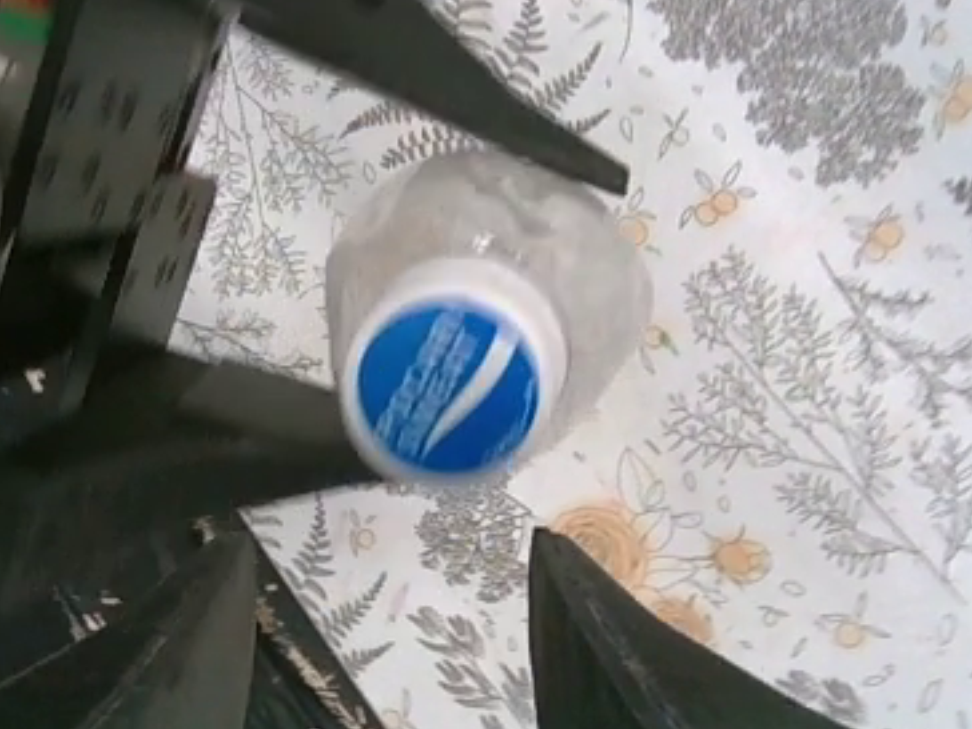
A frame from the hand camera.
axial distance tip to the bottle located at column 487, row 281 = 2 centimetres
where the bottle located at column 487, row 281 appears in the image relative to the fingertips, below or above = above
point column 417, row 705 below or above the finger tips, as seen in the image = below
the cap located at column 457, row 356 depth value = 14 centimetres
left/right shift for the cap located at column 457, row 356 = 1 centimetre right
